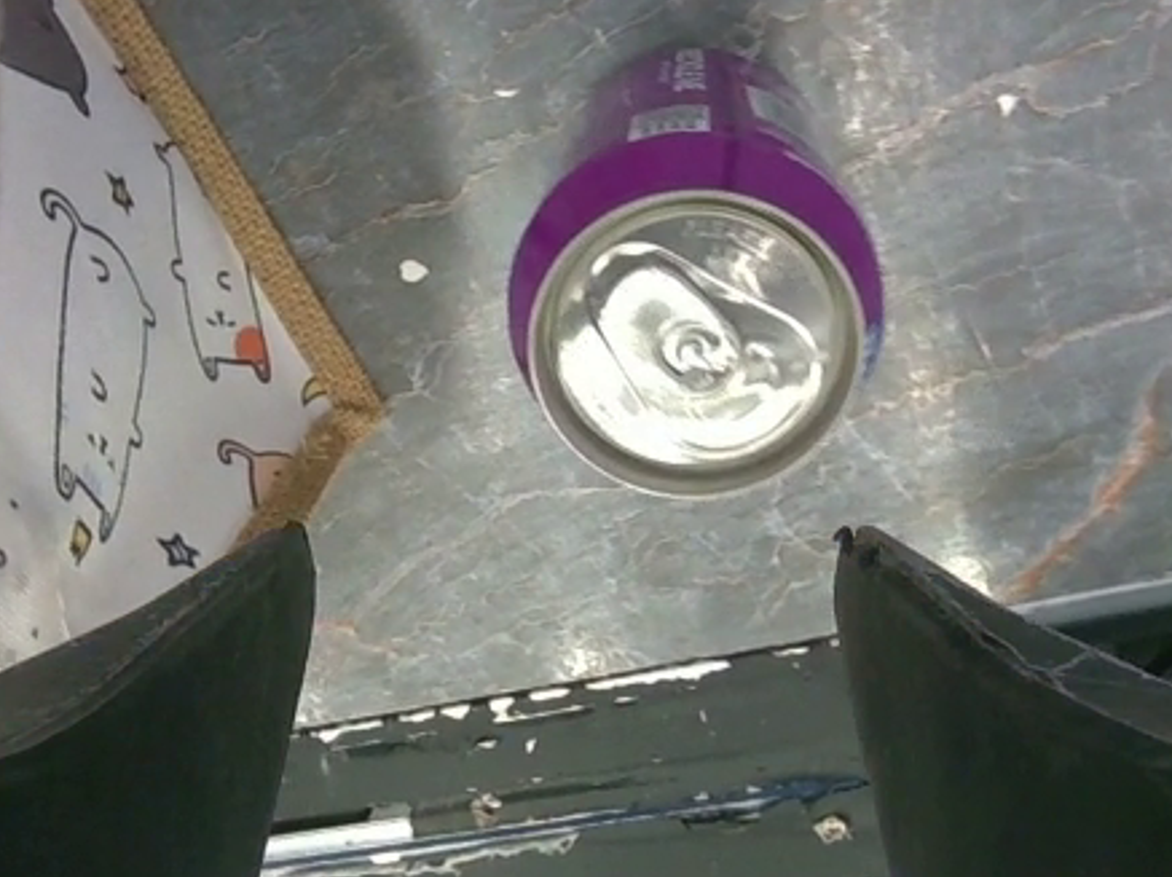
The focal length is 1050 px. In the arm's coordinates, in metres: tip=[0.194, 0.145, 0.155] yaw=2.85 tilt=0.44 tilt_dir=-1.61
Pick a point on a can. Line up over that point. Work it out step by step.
Can: at (695, 282)
Going straight down, the gripper lands at: (596, 451)
Offset right in the picture ≈ 0.016 m
Offset up in the picture ≈ 0.031 m
Picture right, in the arm's axes = (cos(yaw), sin(yaw)) = (cos(2.85), sin(2.85)) = (-0.958, 0.287)
Picture up, in the arm's axes = (-sin(yaw), cos(yaw)) = (-0.287, -0.958)
Move = offset right × picture right + offset up × picture up = 0.016 × (-0.958, 0.287) + 0.031 × (-0.287, -0.958) = (-0.024, -0.025) m
New position = tip + move = (0.194, 0.145) + (-0.024, -0.025) = (0.170, 0.120) m
Length of the move = √((-0.024)² + (-0.025)²) = 0.035 m
Lined up before moving (within 0.02 m)? 0.035 ≥ 0.02, so no
